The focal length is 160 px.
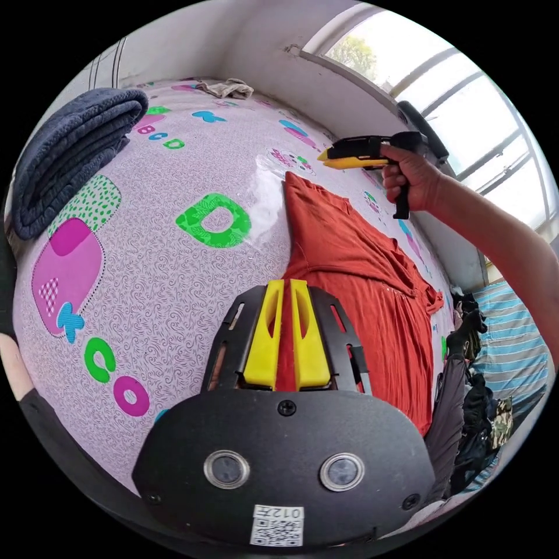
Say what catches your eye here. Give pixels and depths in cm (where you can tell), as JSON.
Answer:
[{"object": "window", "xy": [442, 75]}, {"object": "pink patterned bed sheet", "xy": [174, 274], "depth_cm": 14.6}, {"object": "folded dark blue blanket", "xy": [69, 151]}, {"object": "red long sleeve shirt", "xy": [361, 279], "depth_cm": 27.6}]

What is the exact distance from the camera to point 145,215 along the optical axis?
0.479ft

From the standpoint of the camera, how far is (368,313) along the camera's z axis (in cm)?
25.8

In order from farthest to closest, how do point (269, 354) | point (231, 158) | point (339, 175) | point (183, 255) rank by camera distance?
point (339, 175) > point (231, 158) > point (183, 255) > point (269, 354)

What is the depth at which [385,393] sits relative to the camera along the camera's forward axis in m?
0.217

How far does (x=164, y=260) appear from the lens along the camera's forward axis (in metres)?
0.145

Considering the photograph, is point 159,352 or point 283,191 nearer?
point 159,352

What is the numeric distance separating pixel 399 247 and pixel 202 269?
588 mm

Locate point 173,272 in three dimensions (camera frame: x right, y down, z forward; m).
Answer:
(-0.112, -0.012, 0.146)

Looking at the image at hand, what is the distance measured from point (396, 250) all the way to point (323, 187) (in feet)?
1.015

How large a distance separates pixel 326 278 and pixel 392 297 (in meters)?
0.190

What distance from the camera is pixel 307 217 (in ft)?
0.841

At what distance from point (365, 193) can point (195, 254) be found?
63.5 centimetres

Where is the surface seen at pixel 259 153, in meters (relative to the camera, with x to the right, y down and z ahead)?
(-0.050, -0.285, 0.291)

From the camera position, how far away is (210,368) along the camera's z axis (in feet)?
0.209

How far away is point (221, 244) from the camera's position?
18.1 centimetres

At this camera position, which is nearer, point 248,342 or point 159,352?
point 248,342

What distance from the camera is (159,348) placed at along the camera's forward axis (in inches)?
4.57
